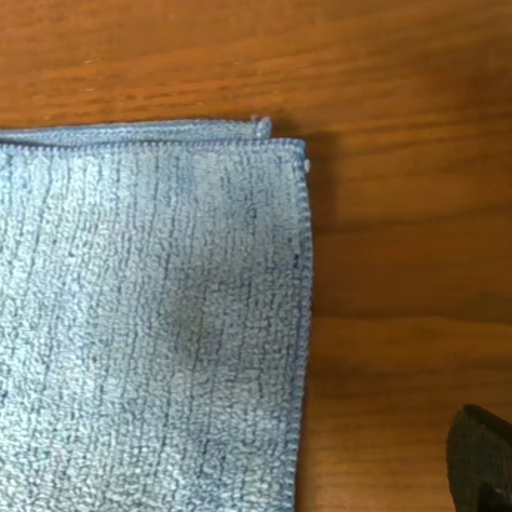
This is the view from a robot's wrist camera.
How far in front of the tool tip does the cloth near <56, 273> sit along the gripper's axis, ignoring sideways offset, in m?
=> Something like 0.089 meters.
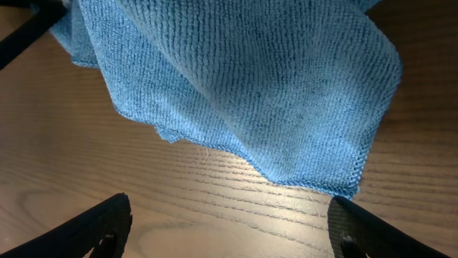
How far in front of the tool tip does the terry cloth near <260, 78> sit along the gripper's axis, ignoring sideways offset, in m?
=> Something like 0.024 meters.
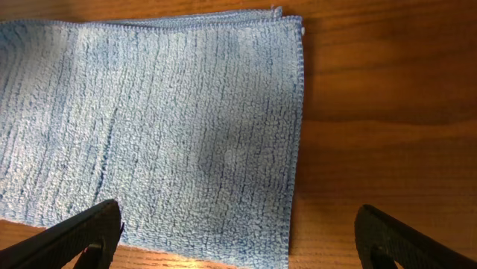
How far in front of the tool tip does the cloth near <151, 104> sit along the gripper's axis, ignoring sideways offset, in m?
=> Something like 0.090 meters.
